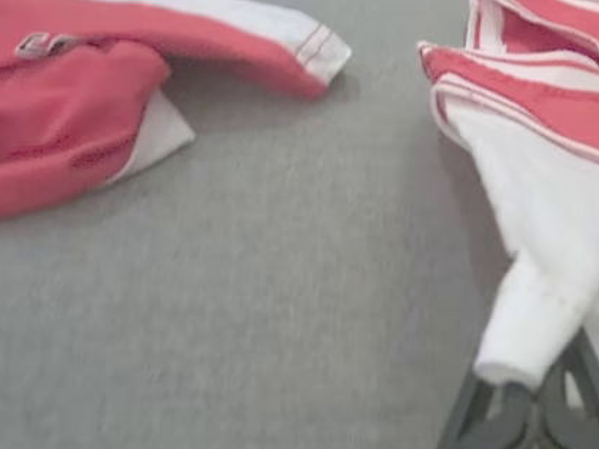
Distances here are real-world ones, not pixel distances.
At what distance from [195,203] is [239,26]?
0.269 ft

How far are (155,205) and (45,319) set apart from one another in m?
0.05

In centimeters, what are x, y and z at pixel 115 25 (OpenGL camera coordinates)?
(-6.1, 7.0, -28.1)

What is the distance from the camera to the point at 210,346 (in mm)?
221

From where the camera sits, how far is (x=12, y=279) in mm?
237

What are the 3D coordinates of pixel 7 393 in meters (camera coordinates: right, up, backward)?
(-0.073, -0.045, -0.210)

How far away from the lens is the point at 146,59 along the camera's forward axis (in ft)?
0.88

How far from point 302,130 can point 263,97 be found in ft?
0.08

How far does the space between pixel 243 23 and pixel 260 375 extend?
0.15m

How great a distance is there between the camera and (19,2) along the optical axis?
293mm

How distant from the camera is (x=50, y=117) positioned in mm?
259

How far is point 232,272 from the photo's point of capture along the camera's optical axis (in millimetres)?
240

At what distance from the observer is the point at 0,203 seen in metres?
0.25

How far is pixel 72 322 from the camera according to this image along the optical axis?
0.23 m

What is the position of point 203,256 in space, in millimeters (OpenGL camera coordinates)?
(-29, -11, -244)

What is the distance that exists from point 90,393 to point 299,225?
8.4 cm

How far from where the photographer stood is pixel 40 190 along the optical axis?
252 millimetres
